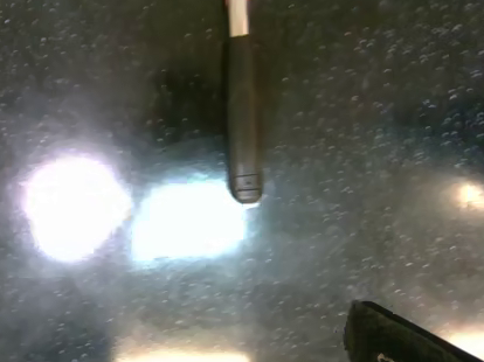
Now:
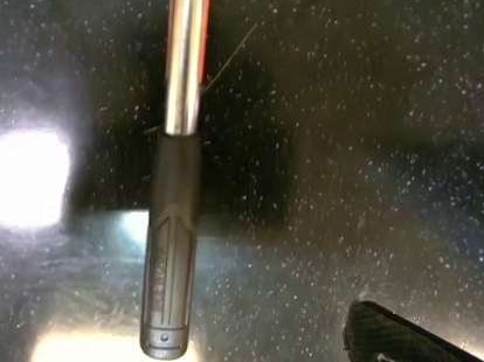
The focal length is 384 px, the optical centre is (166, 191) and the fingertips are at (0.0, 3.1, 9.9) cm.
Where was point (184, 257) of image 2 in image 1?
[253, 121]
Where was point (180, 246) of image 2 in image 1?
[250, 112]
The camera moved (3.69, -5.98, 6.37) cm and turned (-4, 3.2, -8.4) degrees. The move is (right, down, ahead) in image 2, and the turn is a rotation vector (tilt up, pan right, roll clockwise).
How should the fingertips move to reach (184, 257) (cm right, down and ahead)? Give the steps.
In image 1: (253, 121)
Lens distortion: small
Corrected for the turn = (253, 121) rotated by (4, -3.2, 8.4) degrees = (243, 106)
Shift in y = 106 - 257 = -151 px
Pixels from centre = 106 - 191 = -85 px
Depth = (focal length × move down - pixels from centre × move ahead) / shift = (384 × (-5.98) - (-85) × 6.37) / (-151) = (-2296.32 - (-541.45)) / (-151) = -1754.87 / (-151) = 11.6 cm
Right of the camera = (x - centre x) × depth / focal length = (184 - 166) × 11.6 / 384 = 0.5 cm
Down from the camera = (y - centre y) × depth / focal length = (257 - 191) × 11.6 / 384 = 2.0 cm
Offset = (right, down, depth) - fingertips = (0.5, 2.0, 11.6) - (0.0, 3.1, 9.9) = (0.5, -1.1, 1.7) cm
Is that point where the fingertips would close? no
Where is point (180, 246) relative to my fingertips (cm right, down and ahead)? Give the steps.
In image 1: (250, 112)
Lens distortion: small
Corrected for the turn = (250, 112) rotated by (4, -3.2, 8.4) degrees = (242, 96)
Shift in y = 96 - 246 = -150 px
Pixels from centre = 96 - 191 = -95 px
Depth = (focal length × move down - pixels from centre × move ahead) / shift = (384 × (-5.98) - (-95) × 6.37) / (-150) = (-2296.32 - (-605.15)) / (-150) = -1691.17 / (-150) = 11.3 cm
Right of the camera = (x - centre x) × depth / focal length = (180 - 166) × 11.3 / 384 = 0.4 cm
Down from the camera = (y - centre y) × depth / focal length = (246 - 191) × 11.3 / 384 = 1.6 cm
Offset = (right, down, depth) - fingertips = (0.4, 1.6, 11.3) - (0.0, 3.1, 9.9) = (0.4, -1.5, 1.4) cm
Is that point where the fingertips would close? no
